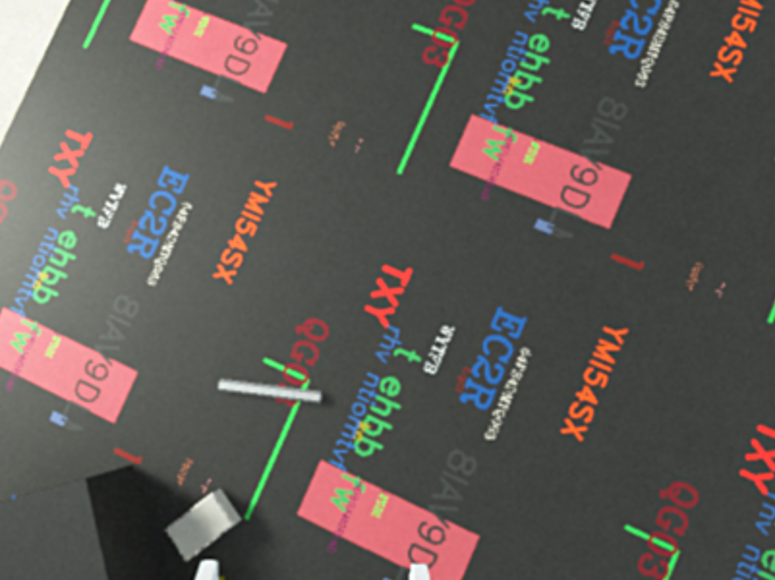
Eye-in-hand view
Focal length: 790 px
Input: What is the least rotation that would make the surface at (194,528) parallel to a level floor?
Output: Roughly 0 degrees.
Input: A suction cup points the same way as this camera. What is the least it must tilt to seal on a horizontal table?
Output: Roughly 7 degrees.
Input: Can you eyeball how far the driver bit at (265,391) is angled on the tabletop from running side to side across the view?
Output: Roughly 6 degrees.
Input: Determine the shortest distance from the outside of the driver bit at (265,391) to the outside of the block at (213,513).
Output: Roughly 5.9 centimeters.
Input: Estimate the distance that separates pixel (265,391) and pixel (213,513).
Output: Roughly 7.7 centimeters.
